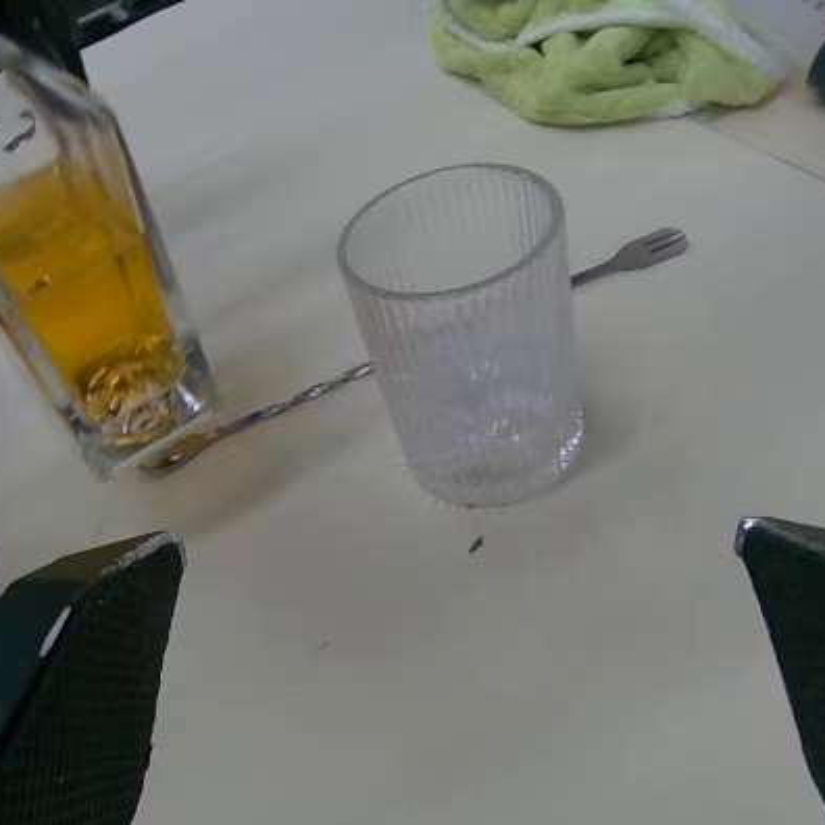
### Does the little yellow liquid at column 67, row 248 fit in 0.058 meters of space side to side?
Yep.

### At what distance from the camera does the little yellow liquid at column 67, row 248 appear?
Around 0.249 meters.

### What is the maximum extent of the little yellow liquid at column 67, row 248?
Around 0.089 meters.

